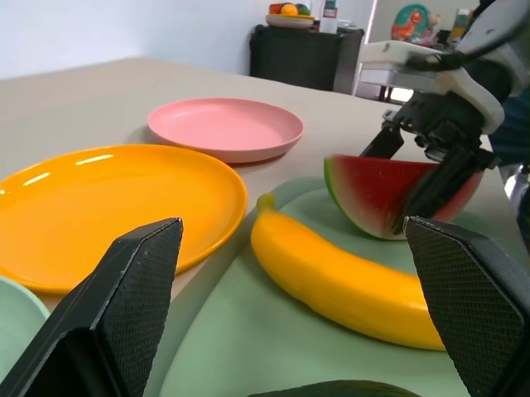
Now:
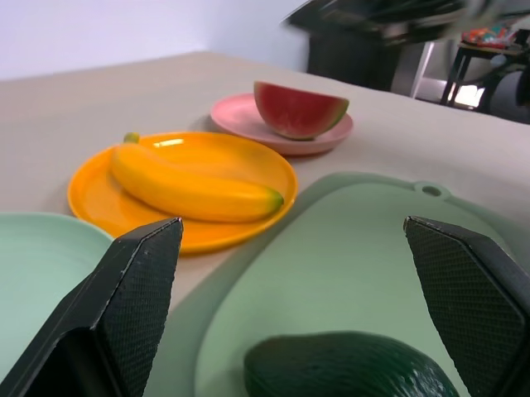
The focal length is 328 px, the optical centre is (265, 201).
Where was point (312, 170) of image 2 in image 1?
[263, 178]
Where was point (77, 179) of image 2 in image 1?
out of view
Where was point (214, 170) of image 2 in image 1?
[156, 187]
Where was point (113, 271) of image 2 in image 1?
on the gripper
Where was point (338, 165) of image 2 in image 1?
[289, 170]
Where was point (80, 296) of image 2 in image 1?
on the gripper
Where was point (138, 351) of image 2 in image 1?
on the gripper
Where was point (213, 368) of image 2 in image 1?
out of view
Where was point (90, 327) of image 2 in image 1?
on the gripper
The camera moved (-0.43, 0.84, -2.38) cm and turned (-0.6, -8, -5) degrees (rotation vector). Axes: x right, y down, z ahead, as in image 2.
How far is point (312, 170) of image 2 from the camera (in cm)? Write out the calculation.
Same point in image 1: (263, 178)
Lens distortion: small
Corrected for the turn = (263, 178) rotated by (0.6, 8, 5) degrees = (311, 176)
Disparity in y = 176 - 170 = 6 px, too small to triangulate
Estimated depth: about 35.6 cm
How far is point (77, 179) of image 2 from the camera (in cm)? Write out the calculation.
Same point in image 1: out of view, so can't triangulate
Estimated depth: about 27.9 cm
